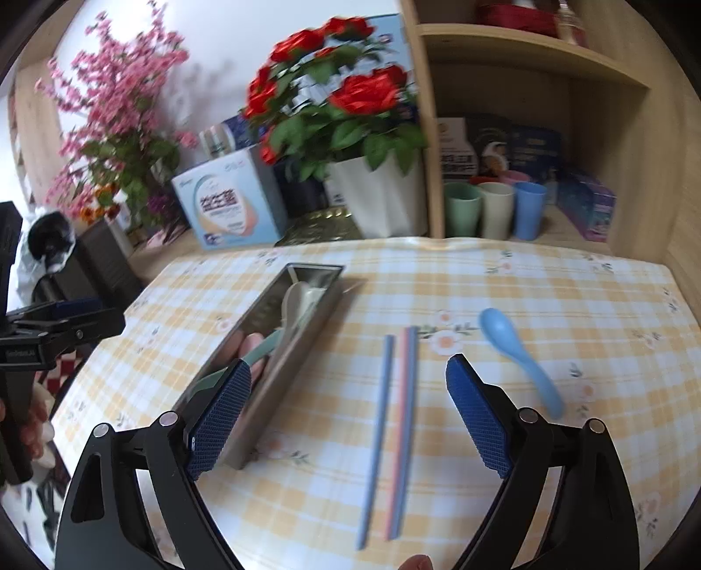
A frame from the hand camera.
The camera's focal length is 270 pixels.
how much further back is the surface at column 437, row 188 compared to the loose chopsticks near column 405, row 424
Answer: 14.2 centimetres
